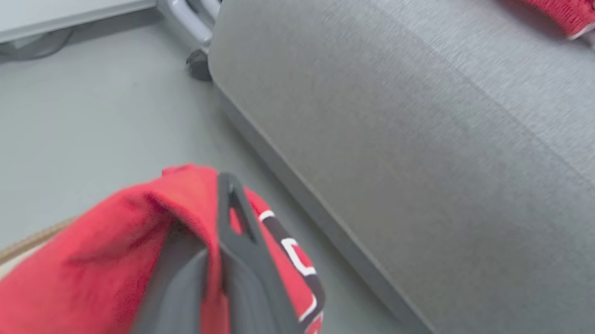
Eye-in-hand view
| point (435,95) z-depth | 361 mm |
| depth to point (83,105) | 599 mm |
| lens-to-point (269,39) distance | 454 mm |
| point (179,323) depth | 58 mm |
| distance camera to point (482,184) | 354 mm |
| point (146,197) depth estimate | 72 mm |
